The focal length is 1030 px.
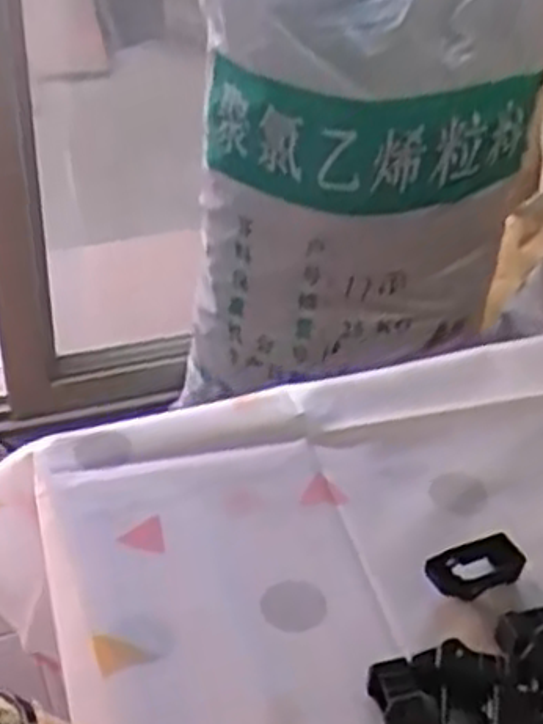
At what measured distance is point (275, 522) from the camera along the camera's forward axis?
545mm

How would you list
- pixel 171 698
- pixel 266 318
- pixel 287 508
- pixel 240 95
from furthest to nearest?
pixel 266 318 → pixel 240 95 → pixel 287 508 → pixel 171 698

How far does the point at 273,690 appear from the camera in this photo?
1.540 feet

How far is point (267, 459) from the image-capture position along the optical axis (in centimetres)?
58.0

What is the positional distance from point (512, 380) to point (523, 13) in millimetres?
537

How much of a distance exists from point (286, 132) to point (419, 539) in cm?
58.9

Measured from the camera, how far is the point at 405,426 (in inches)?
23.87

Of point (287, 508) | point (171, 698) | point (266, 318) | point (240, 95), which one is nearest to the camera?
point (171, 698)

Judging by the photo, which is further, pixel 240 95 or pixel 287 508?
pixel 240 95

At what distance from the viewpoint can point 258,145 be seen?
1.067 metres

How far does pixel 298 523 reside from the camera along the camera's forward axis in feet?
1.792

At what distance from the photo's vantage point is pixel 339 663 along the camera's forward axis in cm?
48.1

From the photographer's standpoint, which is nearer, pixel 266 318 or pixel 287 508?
pixel 287 508

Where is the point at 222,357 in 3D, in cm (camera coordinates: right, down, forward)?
(-6.0, -0.3, 123.9)

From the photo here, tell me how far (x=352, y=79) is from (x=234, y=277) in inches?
9.50

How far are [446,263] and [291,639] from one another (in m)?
0.712

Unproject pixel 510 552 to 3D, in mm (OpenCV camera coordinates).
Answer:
(119, 96, 525)

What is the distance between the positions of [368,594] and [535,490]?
0.394ft

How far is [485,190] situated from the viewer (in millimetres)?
1096

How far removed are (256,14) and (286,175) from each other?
147 millimetres

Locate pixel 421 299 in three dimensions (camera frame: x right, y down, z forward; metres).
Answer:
(0.160, -0.063, 1.174)

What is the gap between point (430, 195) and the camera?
1.072m

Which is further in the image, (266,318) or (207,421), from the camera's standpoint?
(266,318)
